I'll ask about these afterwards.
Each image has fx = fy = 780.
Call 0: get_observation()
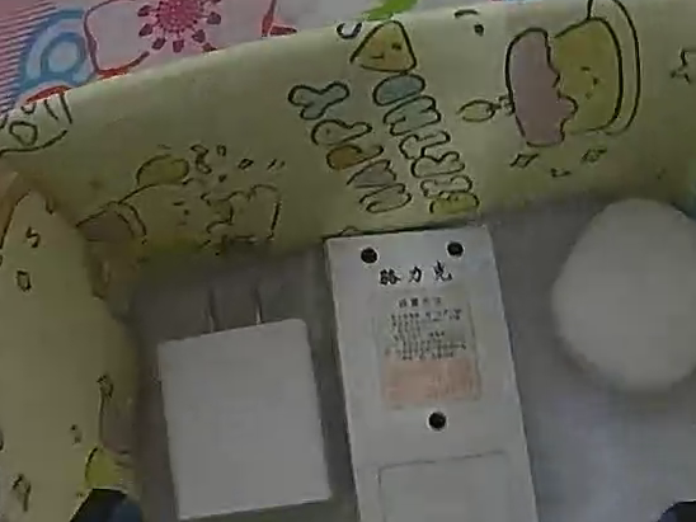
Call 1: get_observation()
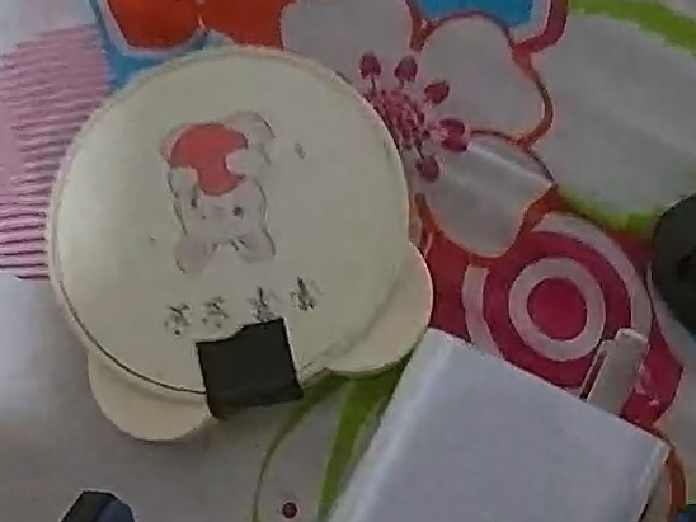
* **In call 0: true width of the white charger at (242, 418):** 3.9 cm
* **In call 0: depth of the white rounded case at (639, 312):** 19.9 cm
